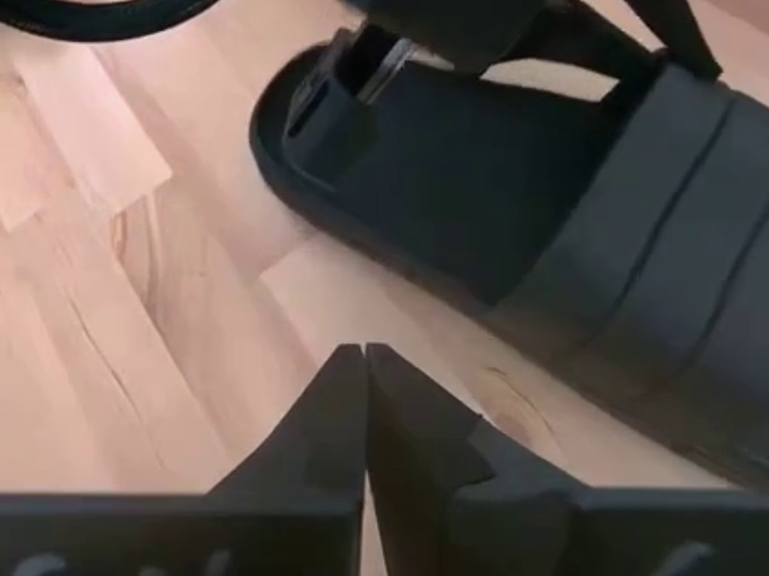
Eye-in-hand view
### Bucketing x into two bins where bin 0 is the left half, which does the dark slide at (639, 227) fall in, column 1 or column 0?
Column 1

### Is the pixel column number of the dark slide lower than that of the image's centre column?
No

